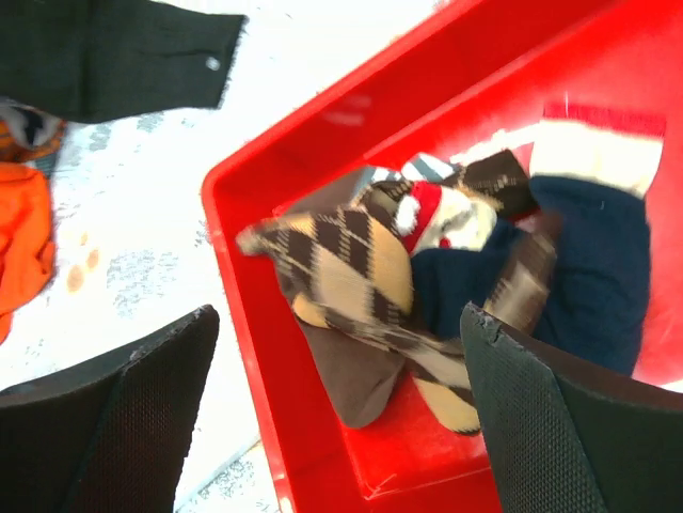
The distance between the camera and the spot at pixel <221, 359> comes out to 39.8 centimetres.
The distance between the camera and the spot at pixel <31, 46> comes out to 49.2 centimetres.
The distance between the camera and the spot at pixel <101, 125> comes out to 55.4 centimetres.
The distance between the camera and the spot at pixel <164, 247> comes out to 45.9 centimetres.
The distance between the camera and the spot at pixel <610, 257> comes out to 24.1 centimetres.
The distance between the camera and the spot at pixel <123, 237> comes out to 49.5 centimetres.
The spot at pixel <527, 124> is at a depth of 30.2 centimetres.
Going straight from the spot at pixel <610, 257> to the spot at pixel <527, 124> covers 11.6 centimetres.
